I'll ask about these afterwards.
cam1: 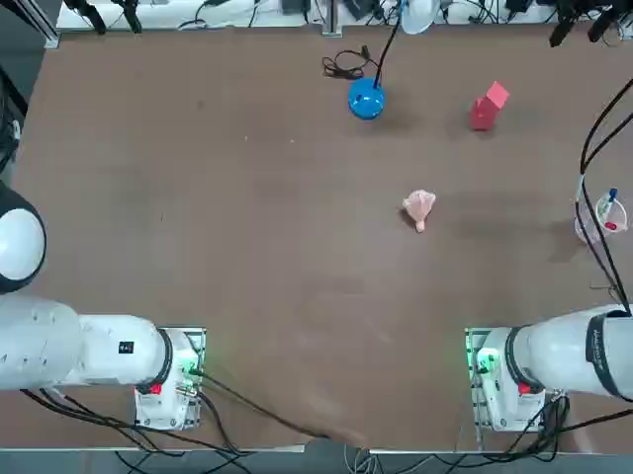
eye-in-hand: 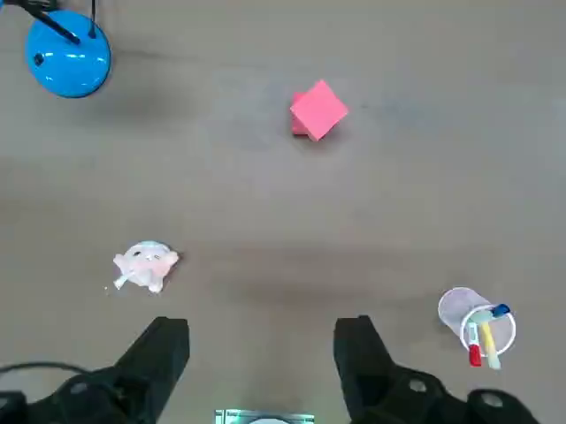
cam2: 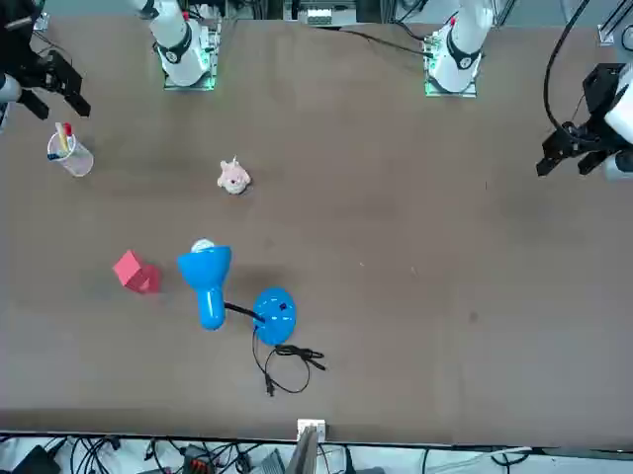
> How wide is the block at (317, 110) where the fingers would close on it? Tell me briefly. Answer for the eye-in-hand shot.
Close to 0.061 m.
